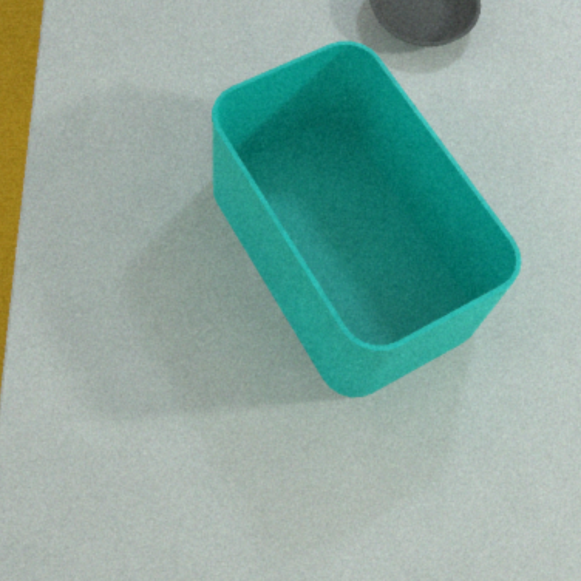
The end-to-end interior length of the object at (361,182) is 179 mm.
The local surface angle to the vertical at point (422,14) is 90 deg.
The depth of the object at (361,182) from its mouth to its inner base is 87 mm.
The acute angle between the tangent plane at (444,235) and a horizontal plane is 90 deg.
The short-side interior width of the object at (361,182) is 107 mm.
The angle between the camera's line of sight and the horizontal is 67 deg.
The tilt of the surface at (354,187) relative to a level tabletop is 0 deg.
